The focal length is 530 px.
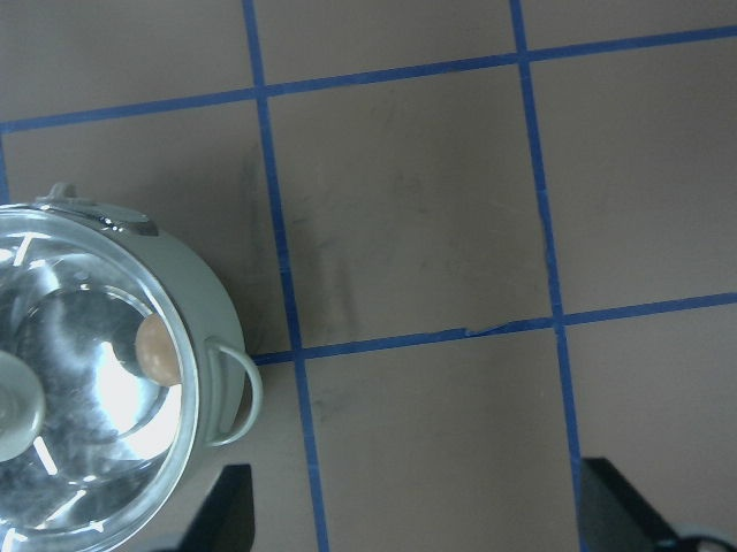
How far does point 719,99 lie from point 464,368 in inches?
13.21

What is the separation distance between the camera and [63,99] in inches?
18.62

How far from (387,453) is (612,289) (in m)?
0.252

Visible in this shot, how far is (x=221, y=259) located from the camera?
18.81 inches

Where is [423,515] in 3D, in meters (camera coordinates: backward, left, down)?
(-0.484, -0.043, 0.222)

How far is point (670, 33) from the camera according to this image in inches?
18.73

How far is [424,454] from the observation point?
48.3 cm

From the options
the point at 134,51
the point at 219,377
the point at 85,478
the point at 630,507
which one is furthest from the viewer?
the point at 134,51

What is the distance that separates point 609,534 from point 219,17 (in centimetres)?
49.2

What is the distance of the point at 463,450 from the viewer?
0.483m

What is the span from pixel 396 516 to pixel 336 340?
0.170 meters

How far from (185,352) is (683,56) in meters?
0.489

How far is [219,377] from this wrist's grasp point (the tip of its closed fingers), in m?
0.241

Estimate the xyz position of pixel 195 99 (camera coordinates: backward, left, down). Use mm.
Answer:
(-474, 161, -154)

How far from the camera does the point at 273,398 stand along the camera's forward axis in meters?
0.481

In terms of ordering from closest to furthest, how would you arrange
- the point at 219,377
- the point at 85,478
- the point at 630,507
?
the point at 630,507
the point at 219,377
the point at 85,478

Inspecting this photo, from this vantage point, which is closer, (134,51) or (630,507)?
(630,507)

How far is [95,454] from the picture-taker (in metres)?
0.422

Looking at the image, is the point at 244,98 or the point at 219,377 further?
the point at 244,98

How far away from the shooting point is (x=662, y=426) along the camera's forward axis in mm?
484

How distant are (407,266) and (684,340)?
0.858ft

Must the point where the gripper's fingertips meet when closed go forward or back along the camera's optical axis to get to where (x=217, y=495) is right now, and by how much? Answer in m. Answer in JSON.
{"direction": "back", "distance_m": 0.034}

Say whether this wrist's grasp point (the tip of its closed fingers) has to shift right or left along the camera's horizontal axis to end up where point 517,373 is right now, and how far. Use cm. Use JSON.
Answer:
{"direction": "right", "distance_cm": 11.8}

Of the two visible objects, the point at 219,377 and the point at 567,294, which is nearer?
the point at 219,377

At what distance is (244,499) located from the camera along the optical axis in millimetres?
135

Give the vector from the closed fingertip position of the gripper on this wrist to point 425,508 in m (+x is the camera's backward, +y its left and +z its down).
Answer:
(-0.324, -0.035, 0.156)

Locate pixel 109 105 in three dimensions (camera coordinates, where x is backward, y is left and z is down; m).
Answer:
(-0.474, 0.237, -0.149)
